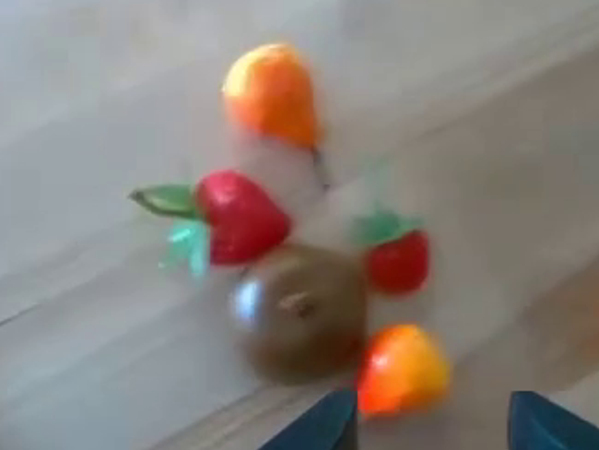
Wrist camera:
Ignoring left and right, is the strawberry at pixel (231, 227) up or down from the brown fruit at pixel (301, 297) in the picture? -> up
From the brown fruit at pixel (301, 297), which vertical direction in the image leads to the orange fruit at pixel (268, 89)? Say up or down. -> up
Looking at this shot, are the fingertips on the right side of the strawberry at pixel (231, 227)? -> yes
In the picture, do the jaws of the gripper sit to the left or to the right of the orange fruit at pixel (268, 89)? -> right
The brown fruit at pixel (301, 297) moves left: farther from gripper? -> yes
Is the gripper's fingertip position past the brown fruit at pixel (301, 297) after moving 4 cm forward? -> no
If the gripper travels 20 cm the way it's pointing, do its fingertips stop short of the point level with the strawberry at pixel (231, 227)? -> no
